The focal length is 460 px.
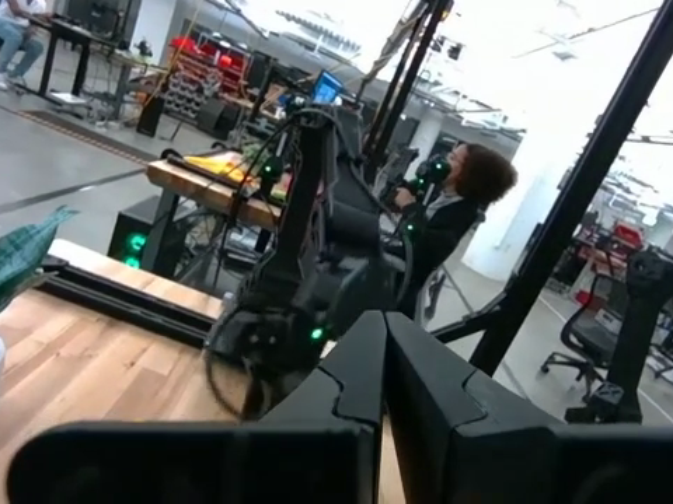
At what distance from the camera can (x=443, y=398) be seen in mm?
64

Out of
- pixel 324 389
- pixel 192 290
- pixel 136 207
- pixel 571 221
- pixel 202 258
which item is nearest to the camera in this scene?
pixel 324 389

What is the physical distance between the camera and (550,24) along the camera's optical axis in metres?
4.89

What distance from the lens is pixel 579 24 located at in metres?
4.81

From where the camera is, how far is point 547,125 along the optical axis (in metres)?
5.02

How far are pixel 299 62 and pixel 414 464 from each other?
5.68m

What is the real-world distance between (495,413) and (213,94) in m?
5.58

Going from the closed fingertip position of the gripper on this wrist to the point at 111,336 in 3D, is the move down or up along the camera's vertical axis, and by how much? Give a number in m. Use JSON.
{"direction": "down", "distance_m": 0.103}

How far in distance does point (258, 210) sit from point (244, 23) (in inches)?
170.11

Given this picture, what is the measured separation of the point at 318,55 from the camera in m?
5.25

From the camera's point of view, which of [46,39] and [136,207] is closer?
[136,207]

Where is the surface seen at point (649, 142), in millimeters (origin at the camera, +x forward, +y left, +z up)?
(4694, -3330, 1170)

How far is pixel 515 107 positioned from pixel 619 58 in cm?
112.5

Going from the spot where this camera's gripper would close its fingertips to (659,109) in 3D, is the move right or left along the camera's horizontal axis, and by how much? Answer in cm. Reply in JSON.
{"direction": "right", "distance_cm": 330.2}

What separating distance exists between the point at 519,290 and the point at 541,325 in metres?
4.66

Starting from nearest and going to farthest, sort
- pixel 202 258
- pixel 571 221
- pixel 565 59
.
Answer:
pixel 571 221 < pixel 202 258 < pixel 565 59

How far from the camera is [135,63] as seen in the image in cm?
530.2

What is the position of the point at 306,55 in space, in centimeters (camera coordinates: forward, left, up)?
(525.9, 34.6, 227.3)

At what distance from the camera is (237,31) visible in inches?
206.44

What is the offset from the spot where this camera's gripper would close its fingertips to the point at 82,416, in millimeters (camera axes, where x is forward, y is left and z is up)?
(404, 299, -165)

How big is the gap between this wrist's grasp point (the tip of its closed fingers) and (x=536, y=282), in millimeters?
635

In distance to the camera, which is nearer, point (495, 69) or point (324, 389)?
point (324, 389)

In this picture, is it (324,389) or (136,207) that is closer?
(324,389)

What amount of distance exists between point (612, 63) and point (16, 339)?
5.78 meters

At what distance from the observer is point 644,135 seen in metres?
4.70

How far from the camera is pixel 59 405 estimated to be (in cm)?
51.6

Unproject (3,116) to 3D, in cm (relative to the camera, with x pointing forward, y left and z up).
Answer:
(467.4, 337.9, 137.3)
